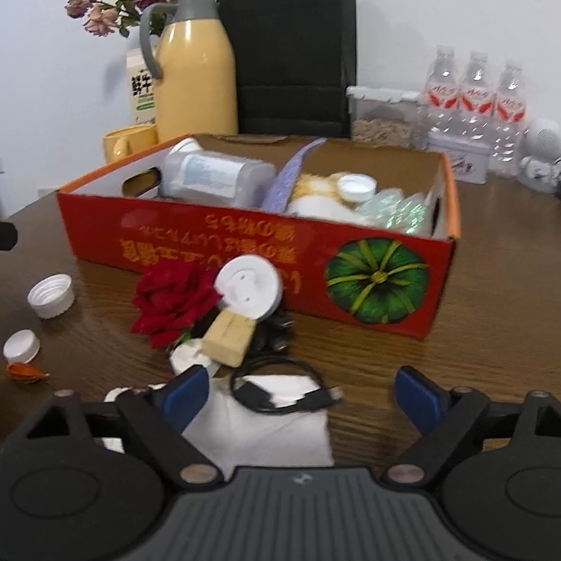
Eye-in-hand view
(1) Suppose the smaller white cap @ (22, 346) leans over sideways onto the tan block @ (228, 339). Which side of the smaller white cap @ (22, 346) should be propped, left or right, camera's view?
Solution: Right
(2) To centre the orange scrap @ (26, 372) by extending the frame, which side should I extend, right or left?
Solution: Left
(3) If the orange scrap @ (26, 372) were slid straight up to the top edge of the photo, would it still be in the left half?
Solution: Yes
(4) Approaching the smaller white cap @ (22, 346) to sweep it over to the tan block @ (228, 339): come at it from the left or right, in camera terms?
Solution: Left
